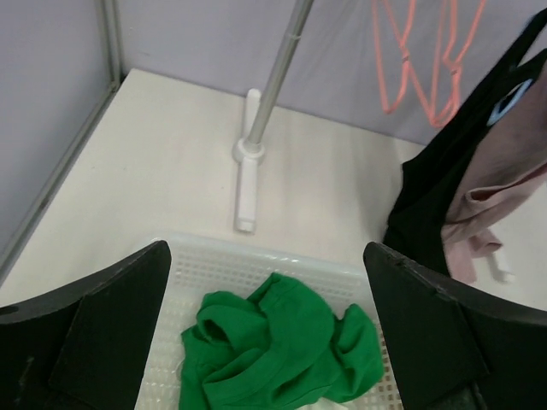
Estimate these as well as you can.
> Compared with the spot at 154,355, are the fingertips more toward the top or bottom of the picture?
Top.
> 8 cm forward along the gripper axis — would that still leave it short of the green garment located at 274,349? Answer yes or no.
No.
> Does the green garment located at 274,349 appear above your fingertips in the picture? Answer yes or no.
No.
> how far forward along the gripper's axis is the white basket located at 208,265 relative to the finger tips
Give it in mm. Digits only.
140
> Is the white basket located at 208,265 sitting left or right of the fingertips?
left
